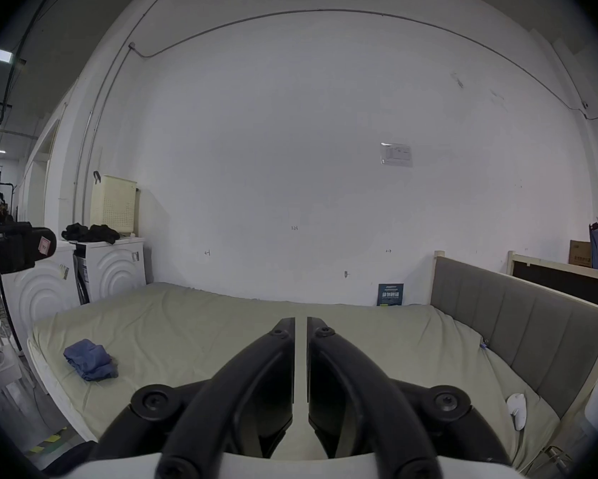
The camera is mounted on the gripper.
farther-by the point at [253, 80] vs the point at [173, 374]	0.81 meters
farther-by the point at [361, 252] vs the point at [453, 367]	0.78 meters
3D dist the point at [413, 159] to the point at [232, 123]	1.33 meters
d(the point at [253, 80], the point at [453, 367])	2.09 meters
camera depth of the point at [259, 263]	1.34 meters
